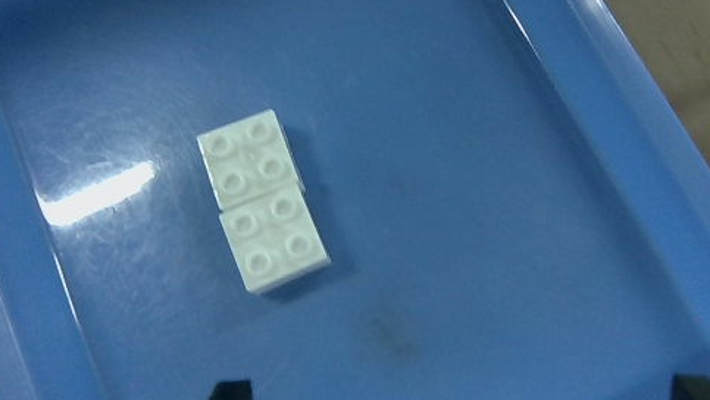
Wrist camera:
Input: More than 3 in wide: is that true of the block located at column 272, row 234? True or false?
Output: false
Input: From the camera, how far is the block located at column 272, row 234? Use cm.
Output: ~25.9 cm
